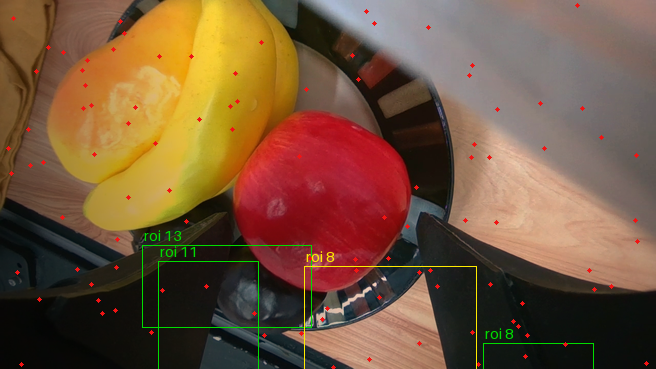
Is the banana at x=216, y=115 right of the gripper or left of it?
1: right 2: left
2
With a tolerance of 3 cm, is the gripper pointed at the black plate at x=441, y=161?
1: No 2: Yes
1
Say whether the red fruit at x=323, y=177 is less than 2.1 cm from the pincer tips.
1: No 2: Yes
1
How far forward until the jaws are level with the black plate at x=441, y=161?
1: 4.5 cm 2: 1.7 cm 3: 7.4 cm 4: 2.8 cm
4
